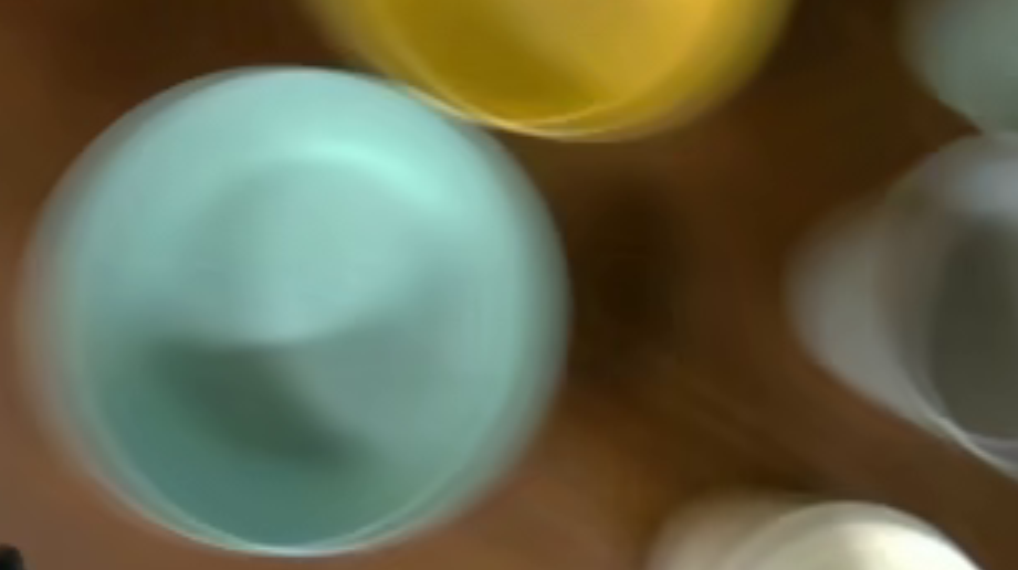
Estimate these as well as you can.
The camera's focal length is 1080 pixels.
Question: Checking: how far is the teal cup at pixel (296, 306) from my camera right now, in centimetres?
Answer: 31.0

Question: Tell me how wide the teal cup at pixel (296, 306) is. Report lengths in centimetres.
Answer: 15.3

